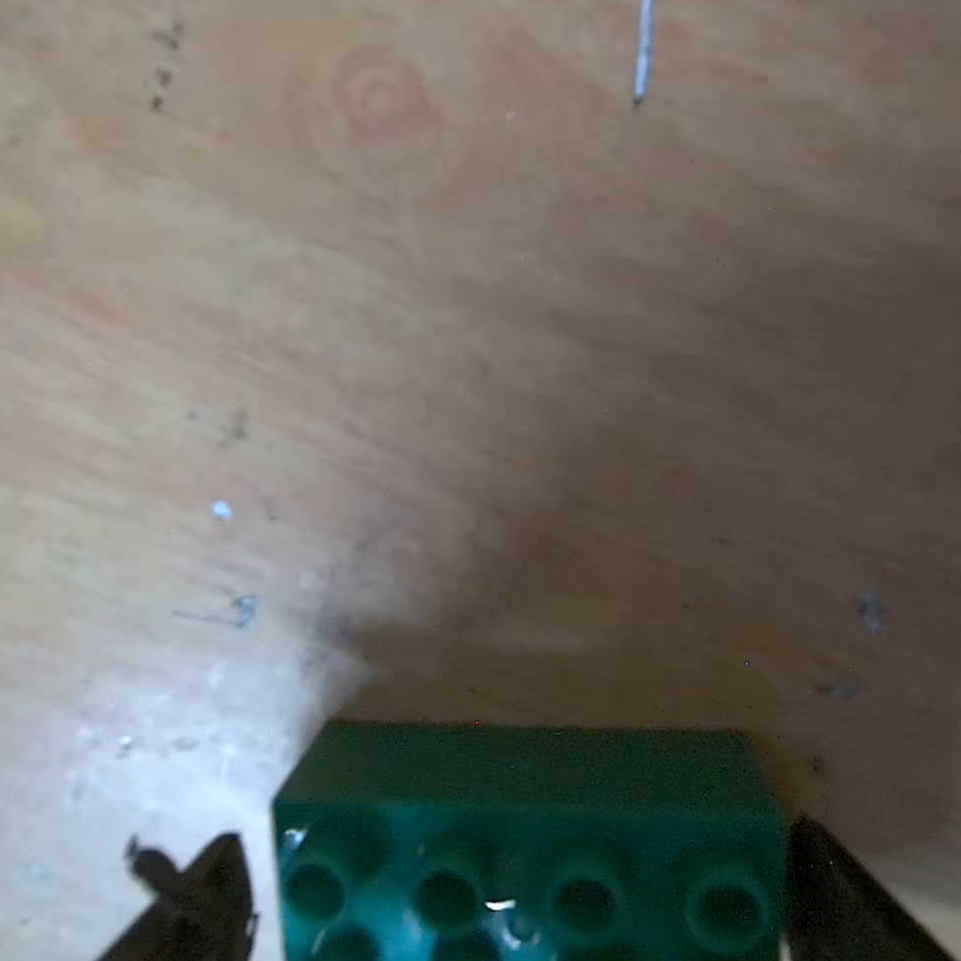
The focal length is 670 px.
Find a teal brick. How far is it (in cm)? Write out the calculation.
Position in the image: (532, 884)
Edges: (281, 893), (781, 905)
Span in pixels = sqrt((781 - 281)**2 + (905 - 893)**2) = 500 px
True span ~ 5.9 cm
Depth = focal length * true span / span in pixels = 670 * 5.9 / 500 = 7.9 cm
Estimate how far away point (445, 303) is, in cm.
8.8
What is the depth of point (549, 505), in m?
0.090
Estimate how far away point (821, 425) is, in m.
0.086
